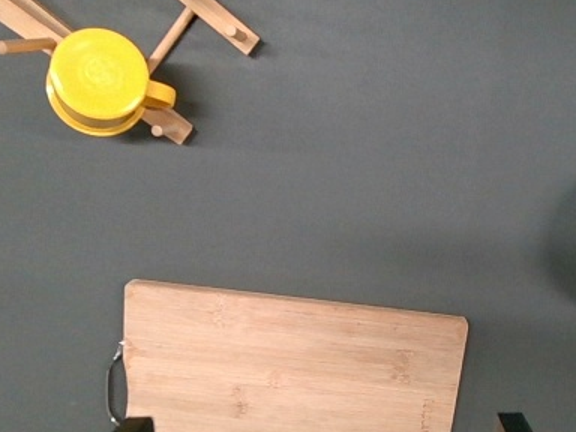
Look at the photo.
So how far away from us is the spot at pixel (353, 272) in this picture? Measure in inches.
Around 22 inches.
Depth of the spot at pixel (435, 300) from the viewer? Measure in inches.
Around 22 inches.
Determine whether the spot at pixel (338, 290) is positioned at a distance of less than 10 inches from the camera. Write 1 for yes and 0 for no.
0
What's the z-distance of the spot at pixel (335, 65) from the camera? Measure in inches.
Around 21 inches.
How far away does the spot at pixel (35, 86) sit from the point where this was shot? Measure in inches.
Around 22 inches.
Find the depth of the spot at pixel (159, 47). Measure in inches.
Around 21 inches.
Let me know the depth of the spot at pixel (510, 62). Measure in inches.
Around 20 inches.
